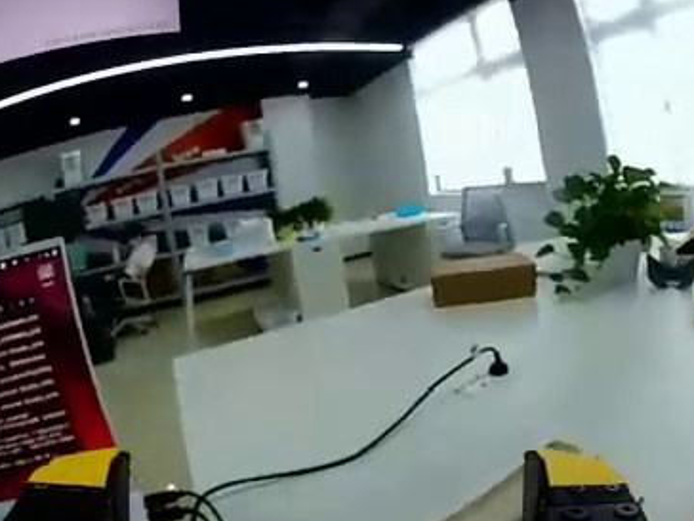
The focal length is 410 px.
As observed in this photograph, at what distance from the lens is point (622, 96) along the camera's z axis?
2147 mm

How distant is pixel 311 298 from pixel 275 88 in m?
3.169

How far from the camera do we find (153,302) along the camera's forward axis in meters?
4.559

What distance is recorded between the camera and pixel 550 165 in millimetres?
2845

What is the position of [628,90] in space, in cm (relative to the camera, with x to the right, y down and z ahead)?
(189.9, -116.6, 209.1)

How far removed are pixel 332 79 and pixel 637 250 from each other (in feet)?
16.093

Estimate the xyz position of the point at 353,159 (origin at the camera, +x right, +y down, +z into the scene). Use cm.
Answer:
(9.0, -139.1, 548.6)

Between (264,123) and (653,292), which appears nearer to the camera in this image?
(653,292)

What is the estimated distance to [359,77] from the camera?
5.084m

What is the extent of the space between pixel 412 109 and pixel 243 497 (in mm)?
4401

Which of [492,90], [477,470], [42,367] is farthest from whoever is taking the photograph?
[492,90]

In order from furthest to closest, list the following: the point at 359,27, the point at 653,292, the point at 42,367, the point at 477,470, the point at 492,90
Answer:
the point at 359,27, the point at 492,90, the point at 653,292, the point at 477,470, the point at 42,367

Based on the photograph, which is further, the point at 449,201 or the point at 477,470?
the point at 449,201

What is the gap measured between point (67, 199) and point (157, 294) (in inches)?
67.07

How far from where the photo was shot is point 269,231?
344.7 cm

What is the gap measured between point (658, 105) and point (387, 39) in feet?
9.483

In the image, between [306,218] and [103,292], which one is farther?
[103,292]

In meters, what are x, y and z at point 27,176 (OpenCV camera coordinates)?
(-4.128, -1.127, 3.989)

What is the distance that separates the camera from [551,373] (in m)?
0.596

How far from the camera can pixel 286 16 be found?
334.0cm

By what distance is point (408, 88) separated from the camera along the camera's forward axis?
426.5cm

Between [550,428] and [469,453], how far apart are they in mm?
118

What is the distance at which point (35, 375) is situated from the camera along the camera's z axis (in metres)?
0.271
